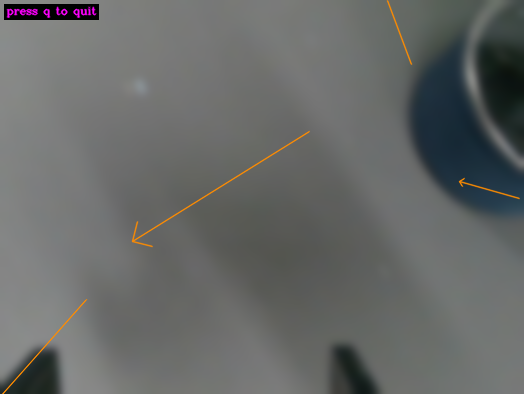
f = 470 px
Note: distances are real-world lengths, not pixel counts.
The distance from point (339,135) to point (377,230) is 8.4 cm.
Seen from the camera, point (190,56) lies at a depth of 37.7 cm.
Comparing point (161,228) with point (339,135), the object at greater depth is point (339,135).
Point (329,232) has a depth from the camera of 36.9 cm.
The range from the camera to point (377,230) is 37.9 cm.
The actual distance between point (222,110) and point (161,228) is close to 10.7 cm.
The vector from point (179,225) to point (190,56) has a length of 14.1 cm.
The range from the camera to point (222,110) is 37.3 cm.
